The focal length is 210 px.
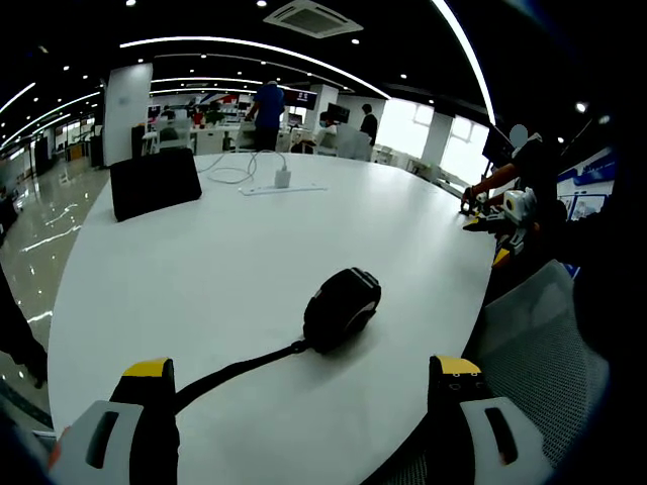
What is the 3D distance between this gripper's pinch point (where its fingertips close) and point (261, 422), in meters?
0.11

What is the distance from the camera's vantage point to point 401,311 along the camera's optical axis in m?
0.30

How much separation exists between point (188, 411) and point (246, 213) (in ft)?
1.30

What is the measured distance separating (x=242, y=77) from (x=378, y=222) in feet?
22.13

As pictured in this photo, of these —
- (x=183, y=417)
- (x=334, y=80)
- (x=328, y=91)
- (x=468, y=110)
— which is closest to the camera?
(x=183, y=417)

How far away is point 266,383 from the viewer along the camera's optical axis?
18.3 cm

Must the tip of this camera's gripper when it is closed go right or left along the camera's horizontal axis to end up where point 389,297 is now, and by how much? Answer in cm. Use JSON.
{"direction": "right", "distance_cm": 12.0}

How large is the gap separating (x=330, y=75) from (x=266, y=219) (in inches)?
239.32

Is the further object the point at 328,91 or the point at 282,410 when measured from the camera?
the point at 328,91

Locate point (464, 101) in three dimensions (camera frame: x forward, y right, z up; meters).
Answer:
(2.934, 3.417, 3.465)

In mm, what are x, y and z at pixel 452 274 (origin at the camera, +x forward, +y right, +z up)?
(424, 327, -43)

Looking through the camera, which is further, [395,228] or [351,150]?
[351,150]

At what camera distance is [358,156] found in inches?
68.33

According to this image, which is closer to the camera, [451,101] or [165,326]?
[165,326]

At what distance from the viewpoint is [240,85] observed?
4.84 m

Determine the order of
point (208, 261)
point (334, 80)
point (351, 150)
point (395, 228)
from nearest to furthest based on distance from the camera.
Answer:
1. point (208, 261)
2. point (395, 228)
3. point (351, 150)
4. point (334, 80)

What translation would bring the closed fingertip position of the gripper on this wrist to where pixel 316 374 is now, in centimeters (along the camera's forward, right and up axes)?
(8.6, 0.1, -6.6)

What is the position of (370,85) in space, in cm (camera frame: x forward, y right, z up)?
(418.6, 153.2, 449.0)

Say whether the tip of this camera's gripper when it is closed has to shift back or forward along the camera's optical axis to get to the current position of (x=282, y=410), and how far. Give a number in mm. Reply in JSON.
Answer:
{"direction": "forward", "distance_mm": 47}

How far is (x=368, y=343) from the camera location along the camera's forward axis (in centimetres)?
24.7

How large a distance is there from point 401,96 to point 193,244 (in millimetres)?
6654

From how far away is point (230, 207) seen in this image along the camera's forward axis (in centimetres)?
46.2

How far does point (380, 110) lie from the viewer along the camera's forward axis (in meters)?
5.07

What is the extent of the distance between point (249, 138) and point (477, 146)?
16.683 feet

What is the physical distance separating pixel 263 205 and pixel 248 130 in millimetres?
3003

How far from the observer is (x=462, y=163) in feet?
13.05

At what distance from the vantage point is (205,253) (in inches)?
12.57
